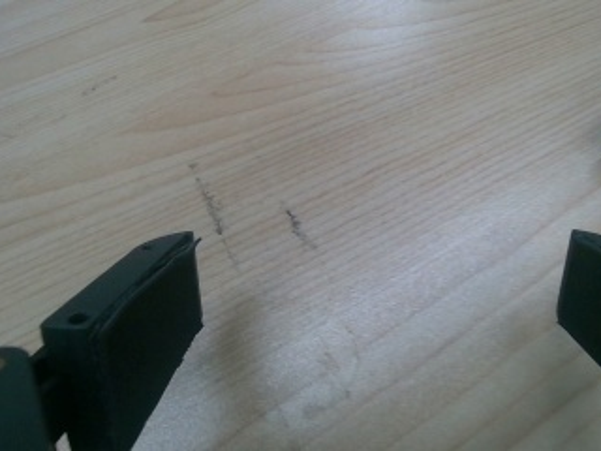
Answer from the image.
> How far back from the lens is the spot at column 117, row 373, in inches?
Approx. 2.5 in
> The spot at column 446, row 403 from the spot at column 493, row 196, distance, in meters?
Approx. 0.062 m
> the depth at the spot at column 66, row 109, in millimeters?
Approx. 158 mm
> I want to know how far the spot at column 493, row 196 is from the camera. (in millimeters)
Approx. 120 mm
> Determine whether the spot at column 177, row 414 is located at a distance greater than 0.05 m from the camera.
Yes
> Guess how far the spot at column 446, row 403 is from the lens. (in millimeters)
Approx. 98 mm
